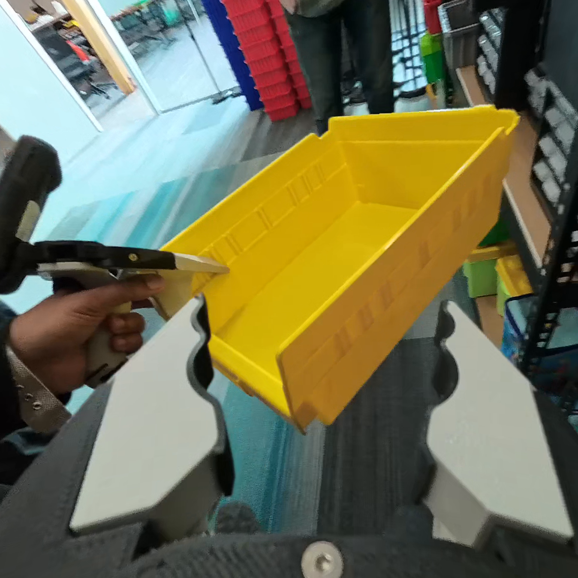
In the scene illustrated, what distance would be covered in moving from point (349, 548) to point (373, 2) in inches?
79.14

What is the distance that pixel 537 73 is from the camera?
728 millimetres

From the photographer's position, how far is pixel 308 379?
0.202 m

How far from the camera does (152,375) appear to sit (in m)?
0.092

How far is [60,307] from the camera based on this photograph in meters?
0.282

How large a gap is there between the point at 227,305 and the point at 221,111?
160.93 inches

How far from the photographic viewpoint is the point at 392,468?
1.025 m

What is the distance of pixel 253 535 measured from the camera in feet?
0.168

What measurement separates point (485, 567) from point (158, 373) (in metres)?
0.081

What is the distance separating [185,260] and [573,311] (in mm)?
914

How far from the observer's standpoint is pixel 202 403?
8.1 cm

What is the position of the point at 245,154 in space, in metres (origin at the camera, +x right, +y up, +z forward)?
(-0.343, 1.077, 3.047)

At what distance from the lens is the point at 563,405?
1.705 ft

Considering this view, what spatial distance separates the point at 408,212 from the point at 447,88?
137.8 centimetres

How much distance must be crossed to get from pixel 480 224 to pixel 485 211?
0.011 meters

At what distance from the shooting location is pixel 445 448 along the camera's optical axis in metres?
0.065

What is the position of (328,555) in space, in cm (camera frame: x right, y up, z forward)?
(0.6, -4.0, 4.7)

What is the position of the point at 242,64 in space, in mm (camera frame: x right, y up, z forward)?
(-391, 1951, 3367)
